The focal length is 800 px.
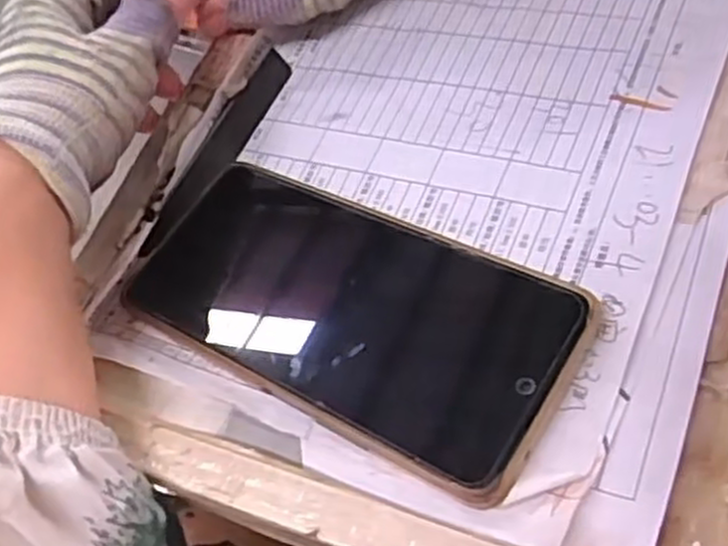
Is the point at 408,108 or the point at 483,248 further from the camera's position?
the point at 408,108

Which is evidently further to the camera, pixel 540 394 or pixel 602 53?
pixel 602 53

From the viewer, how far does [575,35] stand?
0.326 metres

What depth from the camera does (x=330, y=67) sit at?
358 mm

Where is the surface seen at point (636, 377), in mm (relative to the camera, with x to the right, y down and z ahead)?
(83, 32, 244)

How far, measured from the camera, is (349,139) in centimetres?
33.0

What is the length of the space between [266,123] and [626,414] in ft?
0.647

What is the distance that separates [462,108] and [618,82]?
6.0cm

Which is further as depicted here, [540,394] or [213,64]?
[213,64]

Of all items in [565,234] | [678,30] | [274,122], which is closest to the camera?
[565,234]

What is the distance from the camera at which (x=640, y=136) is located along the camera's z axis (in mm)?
290

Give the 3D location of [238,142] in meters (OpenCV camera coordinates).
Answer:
(-0.055, -0.057, 0.346)

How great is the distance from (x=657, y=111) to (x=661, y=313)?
85 millimetres

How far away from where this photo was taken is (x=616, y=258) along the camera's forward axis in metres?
0.267

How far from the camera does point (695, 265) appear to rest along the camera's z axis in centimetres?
25.6

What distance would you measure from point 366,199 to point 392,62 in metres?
0.073

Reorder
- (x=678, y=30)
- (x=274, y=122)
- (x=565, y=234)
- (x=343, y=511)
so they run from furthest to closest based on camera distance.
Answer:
(x=274, y=122) → (x=678, y=30) → (x=565, y=234) → (x=343, y=511)

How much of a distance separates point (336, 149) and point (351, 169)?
0.044 ft

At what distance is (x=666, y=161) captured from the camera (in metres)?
0.281

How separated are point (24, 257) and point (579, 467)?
21.1cm

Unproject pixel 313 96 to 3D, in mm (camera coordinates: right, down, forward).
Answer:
(-22, -77, 351)

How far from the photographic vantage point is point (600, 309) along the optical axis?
25.7 cm

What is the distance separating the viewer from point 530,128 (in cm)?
30.7
